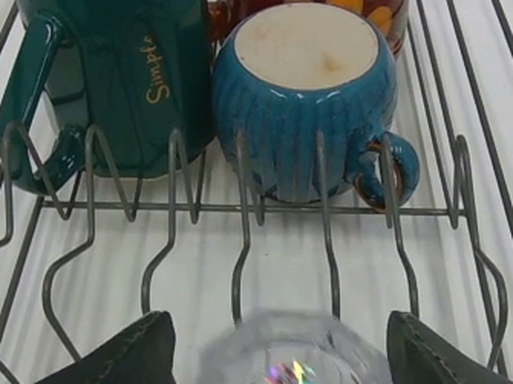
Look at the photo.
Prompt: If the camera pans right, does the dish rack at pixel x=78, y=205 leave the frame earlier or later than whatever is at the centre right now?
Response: earlier

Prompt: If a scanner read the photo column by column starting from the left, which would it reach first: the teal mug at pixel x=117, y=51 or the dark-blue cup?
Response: the teal mug

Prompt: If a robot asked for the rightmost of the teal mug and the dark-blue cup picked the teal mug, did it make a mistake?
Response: yes

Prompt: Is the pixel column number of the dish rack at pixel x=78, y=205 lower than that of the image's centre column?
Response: yes

